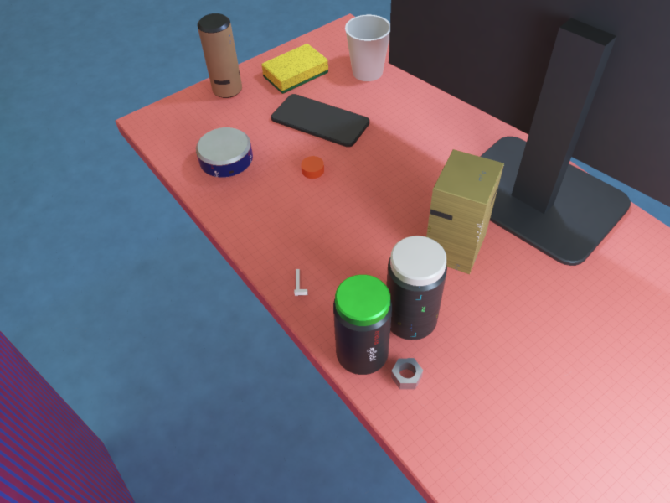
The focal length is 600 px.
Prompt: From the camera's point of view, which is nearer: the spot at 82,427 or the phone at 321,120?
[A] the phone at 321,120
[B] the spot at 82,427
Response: A

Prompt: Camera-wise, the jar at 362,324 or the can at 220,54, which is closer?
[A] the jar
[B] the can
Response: A

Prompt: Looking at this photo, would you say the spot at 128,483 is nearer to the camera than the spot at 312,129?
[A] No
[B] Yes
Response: A

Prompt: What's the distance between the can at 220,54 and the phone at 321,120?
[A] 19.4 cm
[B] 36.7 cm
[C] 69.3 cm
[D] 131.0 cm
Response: A

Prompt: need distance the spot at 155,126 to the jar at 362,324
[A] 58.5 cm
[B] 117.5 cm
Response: A

